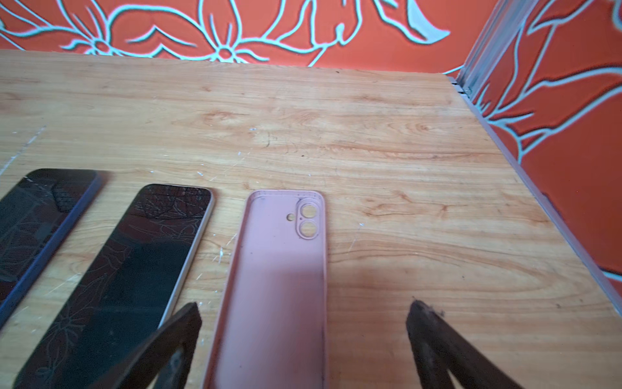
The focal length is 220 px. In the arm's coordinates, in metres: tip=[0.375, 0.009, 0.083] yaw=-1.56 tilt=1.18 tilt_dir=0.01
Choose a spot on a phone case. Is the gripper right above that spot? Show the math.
Phone case: pixel (269, 346)
Going straight down, the gripper lands at: (300, 339)
Gap right in the image ≈ -0.020 m
Gap up in the image ≈ -0.004 m
Image right, in the arm's axes = (cos(yaw), sin(yaw)) = (cos(-1.56), sin(-1.56)) = (0.011, -1.000)
Image up, in the arm's axes = (-sin(yaw), cos(yaw)) = (1.000, 0.011)
Move = gap right × image right + gap up × image up = -0.020 × (0.011, -1.000) + (-0.004) × (1.000, 0.011) = (-0.004, 0.020) m
Target = tip + move = (0.375, 0.009) + (-0.004, 0.020) = (0.371, 0.029) m
Distance to move = √((-0.004)² + 0.020²) = 0.02040 m
Lined up (within 0.02 m)? 0.02040 ≥ 0.02, so no
